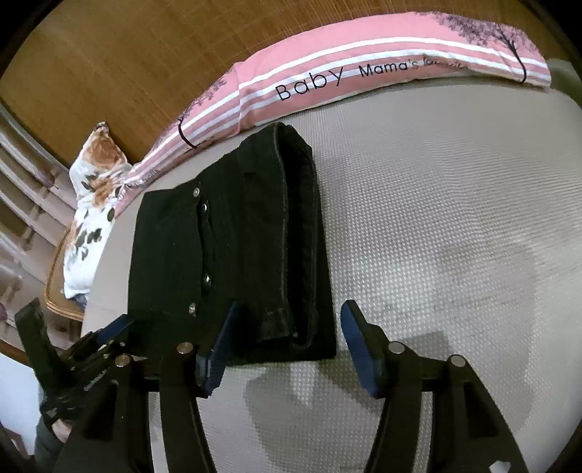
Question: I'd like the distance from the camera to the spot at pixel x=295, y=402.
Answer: 128 millimeters

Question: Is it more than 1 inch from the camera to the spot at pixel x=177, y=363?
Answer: Yes

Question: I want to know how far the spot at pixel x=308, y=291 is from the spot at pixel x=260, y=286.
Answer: 29 millimeters

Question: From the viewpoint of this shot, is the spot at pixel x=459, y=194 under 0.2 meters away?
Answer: Yes

